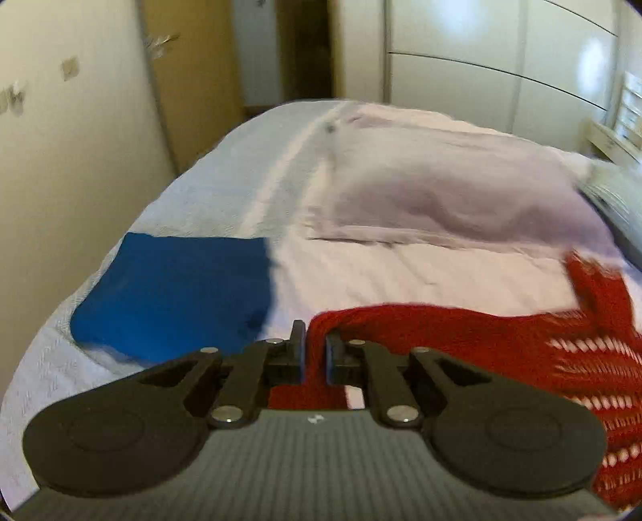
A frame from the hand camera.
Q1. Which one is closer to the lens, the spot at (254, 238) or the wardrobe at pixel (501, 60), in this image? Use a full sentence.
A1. The nearer to the camera, of the spot at (254, 238) and the wardrobe at pixel (501, 60), is the spot at (254, 238).

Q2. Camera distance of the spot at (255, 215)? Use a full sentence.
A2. Along the camera's viewing axis, the spot at (255, 215) is 545 millimeters out.

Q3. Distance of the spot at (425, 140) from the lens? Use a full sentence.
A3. The camera sees the spot at (425, 140) at a depth of 591 millimeters.

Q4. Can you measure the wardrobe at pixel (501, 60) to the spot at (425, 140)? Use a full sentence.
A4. In the real scene, the wardrobe at pixel (501, 60) and the spot at (425, 140) are separated by 1459 millimeters, point to point.

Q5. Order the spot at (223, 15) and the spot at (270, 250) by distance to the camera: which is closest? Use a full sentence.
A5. From the camera's viewpoint, the closer of the spot at (223, 15) and the spot at (270, 250) is the spot at (270, 250).

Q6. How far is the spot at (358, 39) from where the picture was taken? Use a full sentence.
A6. Relative to the camera, the spot at (358, 39) sits at a depth of 1452 millimeters.

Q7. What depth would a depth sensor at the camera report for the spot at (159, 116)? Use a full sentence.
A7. The estimated depth of the spot at (159, 116) from the camera is 1336 millimeters.

